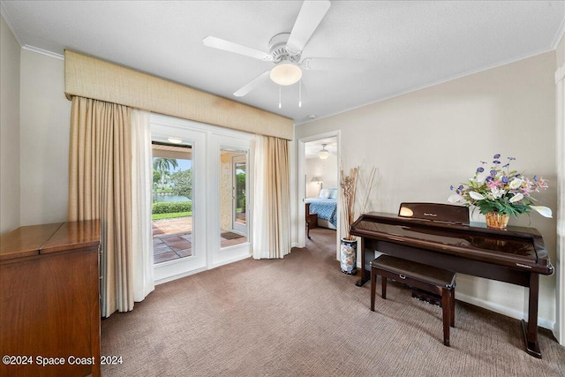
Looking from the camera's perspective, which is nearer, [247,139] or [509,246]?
[509,246]

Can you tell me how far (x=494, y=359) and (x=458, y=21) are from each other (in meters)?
2.51

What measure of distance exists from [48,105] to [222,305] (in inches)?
100

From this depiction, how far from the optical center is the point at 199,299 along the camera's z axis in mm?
2332

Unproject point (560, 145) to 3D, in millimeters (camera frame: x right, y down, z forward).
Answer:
(2284, -356, 1722)

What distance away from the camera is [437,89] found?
2.49 m

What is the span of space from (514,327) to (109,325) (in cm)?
368

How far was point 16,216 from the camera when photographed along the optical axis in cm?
173

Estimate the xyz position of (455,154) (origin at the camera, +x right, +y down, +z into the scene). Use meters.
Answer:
(1.95, -0.38, 2.36)

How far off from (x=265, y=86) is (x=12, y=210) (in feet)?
8.55

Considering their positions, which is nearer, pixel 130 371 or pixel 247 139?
pixel 130 371

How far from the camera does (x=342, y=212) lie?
3.41 m

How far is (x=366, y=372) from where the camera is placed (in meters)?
1.45

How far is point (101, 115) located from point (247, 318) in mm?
2442

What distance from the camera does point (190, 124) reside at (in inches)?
111

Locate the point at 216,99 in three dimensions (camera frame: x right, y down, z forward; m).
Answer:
(-0.91, -1.24, 2.90)

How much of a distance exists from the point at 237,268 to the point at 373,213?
211 cm

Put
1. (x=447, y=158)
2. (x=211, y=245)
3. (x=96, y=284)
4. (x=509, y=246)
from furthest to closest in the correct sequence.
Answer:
(x=211, y=245) > (x=447, y=158) > (x=509, y=246) > (x=96, y=284)

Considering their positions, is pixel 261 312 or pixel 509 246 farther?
pixel 261 312

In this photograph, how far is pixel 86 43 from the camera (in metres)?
1.81

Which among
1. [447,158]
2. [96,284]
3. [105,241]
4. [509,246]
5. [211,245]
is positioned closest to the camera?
[96,284]

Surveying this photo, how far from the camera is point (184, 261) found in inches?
114

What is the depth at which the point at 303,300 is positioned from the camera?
2.33m
